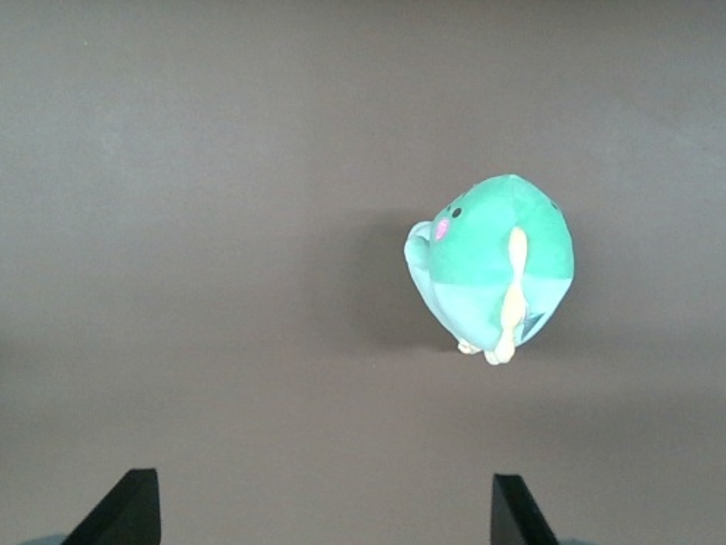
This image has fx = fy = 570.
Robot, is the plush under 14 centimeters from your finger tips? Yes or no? No.
